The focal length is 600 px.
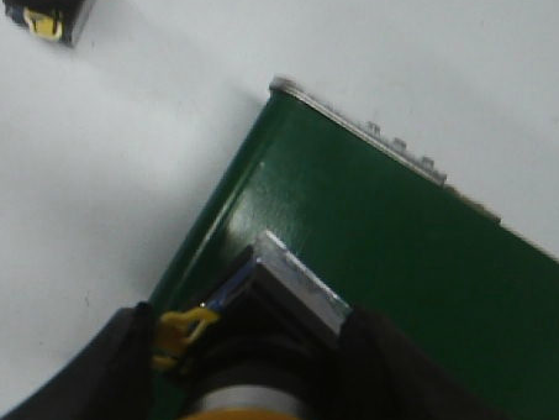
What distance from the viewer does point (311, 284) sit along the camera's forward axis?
15.5cm

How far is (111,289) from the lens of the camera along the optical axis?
0.964ft

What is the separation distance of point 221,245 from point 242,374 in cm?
12.4

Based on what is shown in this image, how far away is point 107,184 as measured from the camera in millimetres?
291

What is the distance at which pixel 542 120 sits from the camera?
0.349 m

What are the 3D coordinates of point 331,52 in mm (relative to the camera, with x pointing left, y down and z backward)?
(-27, -81, -316)

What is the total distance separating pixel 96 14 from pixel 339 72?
4.90 inches

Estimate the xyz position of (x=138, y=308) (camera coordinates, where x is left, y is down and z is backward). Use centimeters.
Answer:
(2.9, 2.0, -12.4)

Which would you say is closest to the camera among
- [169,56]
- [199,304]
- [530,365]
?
[199,304]

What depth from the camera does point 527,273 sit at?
26.9cm

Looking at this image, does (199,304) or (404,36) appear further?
(404,36)

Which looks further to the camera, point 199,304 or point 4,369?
point 4,369

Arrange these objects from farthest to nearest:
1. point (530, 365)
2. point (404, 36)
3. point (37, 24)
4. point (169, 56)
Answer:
point (404, 36), point (169, 56), point (530, 365), point (37, 24)

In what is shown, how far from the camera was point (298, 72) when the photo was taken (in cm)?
31.2

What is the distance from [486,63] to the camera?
339mm

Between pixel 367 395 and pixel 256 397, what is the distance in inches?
0.81

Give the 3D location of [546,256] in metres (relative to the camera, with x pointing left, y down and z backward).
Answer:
(-0.115, 0.020, -0.271)

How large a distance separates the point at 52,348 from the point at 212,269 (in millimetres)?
109

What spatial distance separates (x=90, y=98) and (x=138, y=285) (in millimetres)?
94

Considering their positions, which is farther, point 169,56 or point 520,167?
point 520,167

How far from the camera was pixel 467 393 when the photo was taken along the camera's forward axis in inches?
3.61

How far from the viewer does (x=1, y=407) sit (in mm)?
283
